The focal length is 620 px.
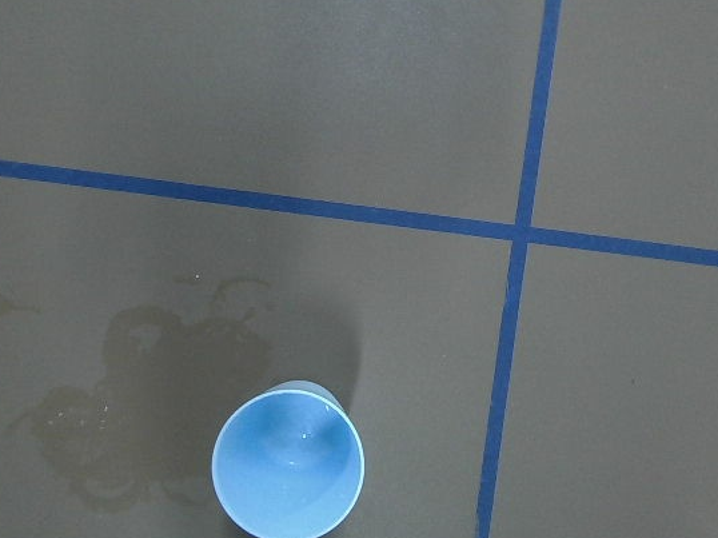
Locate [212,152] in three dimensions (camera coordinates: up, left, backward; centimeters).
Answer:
(7.3, 9.2, -38.5)

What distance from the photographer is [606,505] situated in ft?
1.29

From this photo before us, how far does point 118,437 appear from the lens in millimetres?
385

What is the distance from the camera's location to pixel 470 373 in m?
0.39

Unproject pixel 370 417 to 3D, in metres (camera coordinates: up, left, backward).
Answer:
(-0.094, -0.007, -0.391)

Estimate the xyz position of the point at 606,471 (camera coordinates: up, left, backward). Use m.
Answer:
(-0.129, -0.158, -0.394)

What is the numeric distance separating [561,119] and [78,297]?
0.32m

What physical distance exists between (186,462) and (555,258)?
26.8cm

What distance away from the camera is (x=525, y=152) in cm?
39.1

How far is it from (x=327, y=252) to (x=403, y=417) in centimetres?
11.5

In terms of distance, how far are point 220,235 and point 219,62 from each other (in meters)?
0.11

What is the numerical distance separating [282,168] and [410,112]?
8.8 centimetres

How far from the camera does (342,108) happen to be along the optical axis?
38.7 centimetres

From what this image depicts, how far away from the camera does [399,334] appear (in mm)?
390

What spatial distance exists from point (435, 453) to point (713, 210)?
0.765 feet

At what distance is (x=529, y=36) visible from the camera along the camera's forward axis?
390mm

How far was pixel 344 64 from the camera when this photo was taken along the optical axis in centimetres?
38.7

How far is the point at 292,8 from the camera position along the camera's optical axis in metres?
0.39
